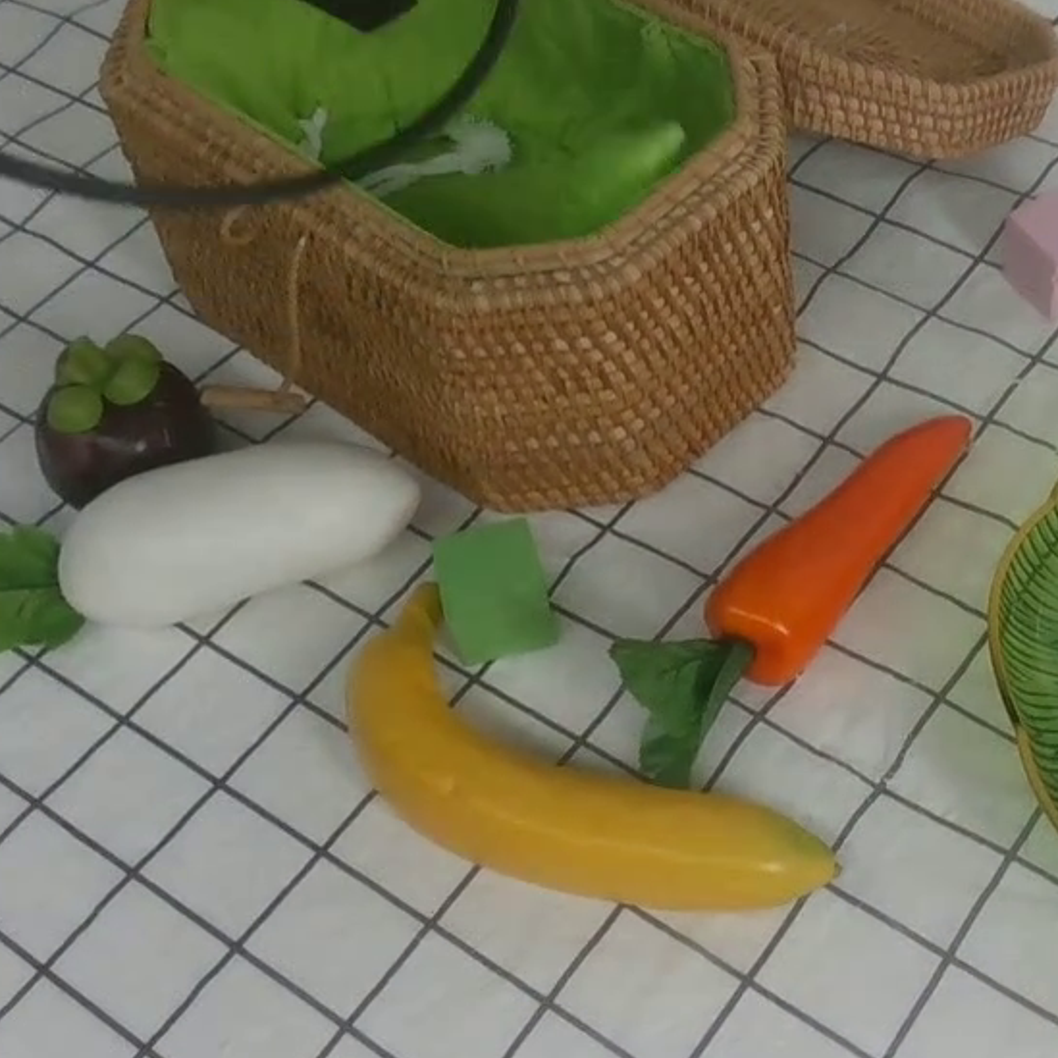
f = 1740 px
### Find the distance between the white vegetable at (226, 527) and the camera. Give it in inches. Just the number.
24.4

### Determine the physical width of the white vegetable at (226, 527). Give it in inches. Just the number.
2.0

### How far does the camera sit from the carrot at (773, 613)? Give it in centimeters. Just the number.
58.3

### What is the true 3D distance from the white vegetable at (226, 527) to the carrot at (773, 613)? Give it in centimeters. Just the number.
19.8

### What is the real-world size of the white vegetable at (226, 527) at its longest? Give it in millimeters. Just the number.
128

